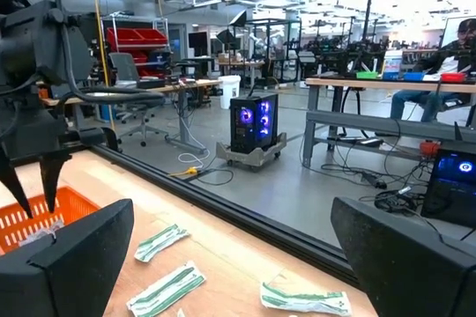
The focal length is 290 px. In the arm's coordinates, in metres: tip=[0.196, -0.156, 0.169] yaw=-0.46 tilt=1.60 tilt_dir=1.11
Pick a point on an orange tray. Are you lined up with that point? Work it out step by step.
Orange tray: pixel (7, 225)
Spot straight below the gripper: below the picture
Gap right in the picture ≈ -0.265 m
Gap up in the picture ≈ 0.217 m
Picture right, in the arm's axes = (cos(yaw), sin(yaw)) = (cos(-0.46), sin(-0.46)) = (0.896, -0.444)
Picture up, in the arm's axes = (-sin(yaw), cos(yaw)) = (0.444, 0.896)
Move = gap right * picture right + gap up * picture up = -0.265 * (0.896, -0.444) + 0.217 * (0.444, 0.896) = (-0.141, 0.312) m
Goal = tip + move = (0.196, -0.156) + (-0.141, 0.312) = (0.055, 0.156) m
Distance to move = sqrt((-0.141)^2 + 0.312^2) = 0.342 m
Lined up (within 0.02 m)? 0.342 >= 0.02, so no
